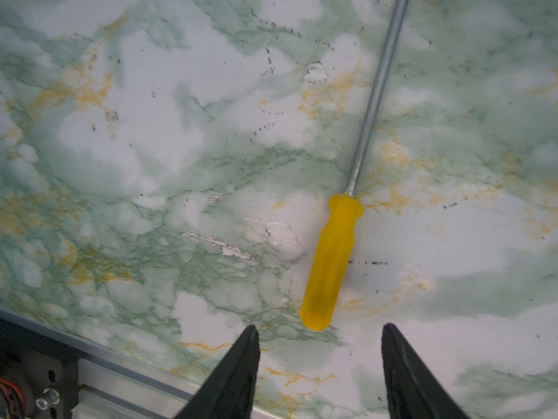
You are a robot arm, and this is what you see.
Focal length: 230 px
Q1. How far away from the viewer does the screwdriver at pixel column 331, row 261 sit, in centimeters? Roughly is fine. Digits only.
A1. 11

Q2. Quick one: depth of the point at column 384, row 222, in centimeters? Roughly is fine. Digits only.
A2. 12

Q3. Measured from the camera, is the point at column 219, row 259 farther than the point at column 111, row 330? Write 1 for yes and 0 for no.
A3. 0

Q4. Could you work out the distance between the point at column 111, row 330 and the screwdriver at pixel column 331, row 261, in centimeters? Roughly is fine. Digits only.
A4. 18

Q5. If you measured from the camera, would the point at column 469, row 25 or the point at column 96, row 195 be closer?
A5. point at column 469, row 25

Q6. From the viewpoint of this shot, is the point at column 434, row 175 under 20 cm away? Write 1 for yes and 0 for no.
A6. 1

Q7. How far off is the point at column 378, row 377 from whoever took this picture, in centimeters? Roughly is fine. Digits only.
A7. 14

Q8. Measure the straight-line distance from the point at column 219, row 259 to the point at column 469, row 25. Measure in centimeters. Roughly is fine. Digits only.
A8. 17

